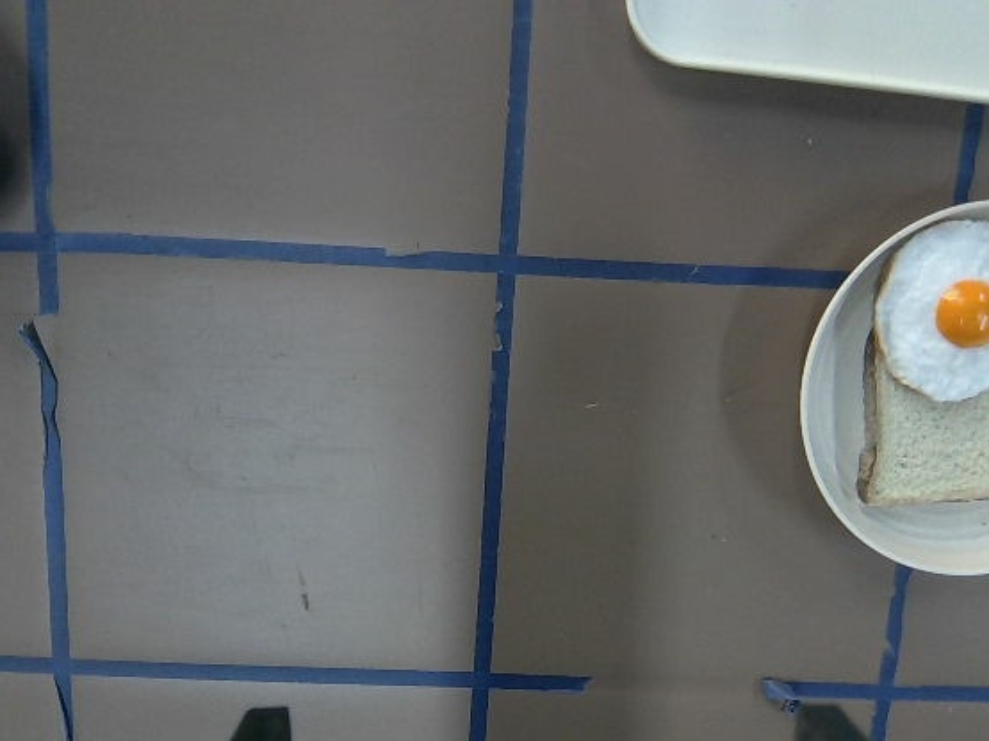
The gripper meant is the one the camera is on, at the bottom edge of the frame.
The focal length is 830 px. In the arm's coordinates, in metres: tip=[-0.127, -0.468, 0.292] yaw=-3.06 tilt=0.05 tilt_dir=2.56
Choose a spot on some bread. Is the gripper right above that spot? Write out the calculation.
Bread: at (968, 449)
Going straight down, the gripper lands at: (478, 458)
Error right in the image ≈ 0.264 m
Error up in the image ≈ 0.000 m
Image right, in the arm's axes = (cos(yaw), sin(yaw)) = (cos(-3.06), sin(-3.06)) = (-0.997, -0.082)
Image up, in the arm's axes = (-sin(yaw), cos(yaw)) = (0.082, -0.997)
Move = error right * image right + error up * image up = 0.264 * (-0.997, -0.082) + 0.000 * (0.082, -0.997) = (-0.263, -0.022) m
New position = tip + move = (-0.127, -0.468) + (-0.263, -0.022) = (-0.390, -0.490) m
Length of the move = sqrt((-0.263)^2 + (-0.022)^2) = 0.264 m
Lined up (within 0.02 m)? 0.264 >= 0.02, so no
